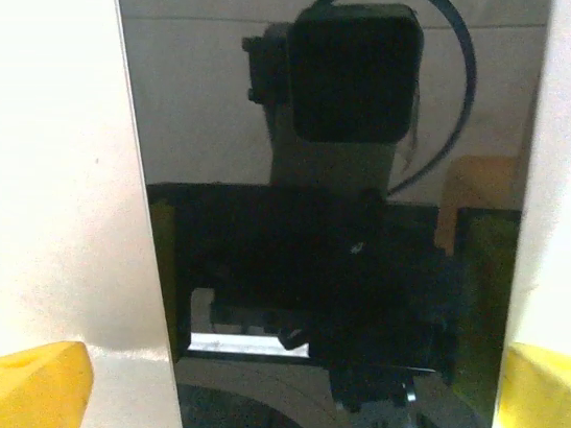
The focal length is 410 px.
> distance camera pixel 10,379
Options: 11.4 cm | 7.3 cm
7.3 cm
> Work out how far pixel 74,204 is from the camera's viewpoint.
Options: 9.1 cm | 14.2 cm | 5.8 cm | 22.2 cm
9.1 cm
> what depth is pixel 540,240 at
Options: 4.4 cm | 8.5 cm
8.5 cm
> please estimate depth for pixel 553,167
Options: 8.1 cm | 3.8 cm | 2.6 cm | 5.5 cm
8.1 cm
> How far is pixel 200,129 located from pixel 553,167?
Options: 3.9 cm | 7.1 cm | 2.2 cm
7.1 cm
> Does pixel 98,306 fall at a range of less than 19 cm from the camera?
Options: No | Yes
Yes
